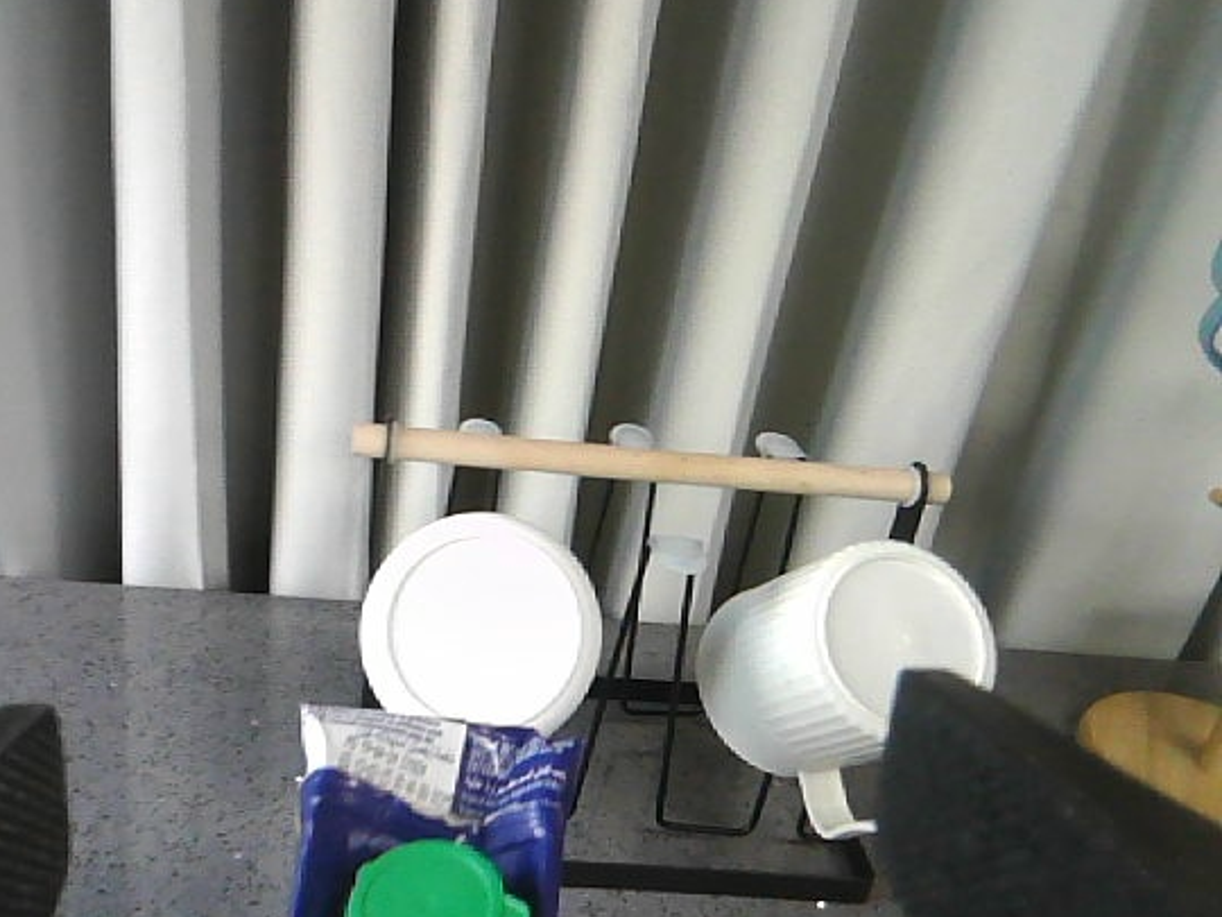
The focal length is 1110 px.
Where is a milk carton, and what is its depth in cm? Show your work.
Pixel: (428, 906)
Endpoints: (296, 889), (555, 908)
Span in pixels = sqrt((555 - 296)**2 + (908 - 889)**2) = 260 px
True span ~ 5.2 cm
Depth = focal length * true span / span in pixels = 1110 * 5.2 / 260 = 22.2 cm
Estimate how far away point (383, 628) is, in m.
0.393
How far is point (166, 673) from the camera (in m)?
0.568
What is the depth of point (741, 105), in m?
0.530
